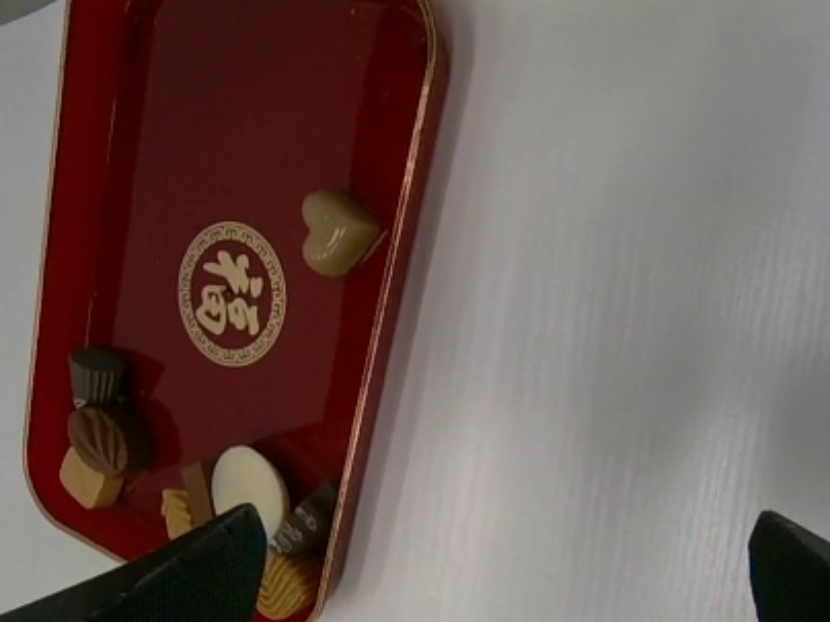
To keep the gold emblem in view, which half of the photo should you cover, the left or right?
Right.
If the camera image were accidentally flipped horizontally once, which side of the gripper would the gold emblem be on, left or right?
Right.
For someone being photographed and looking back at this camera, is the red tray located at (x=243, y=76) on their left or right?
Right.
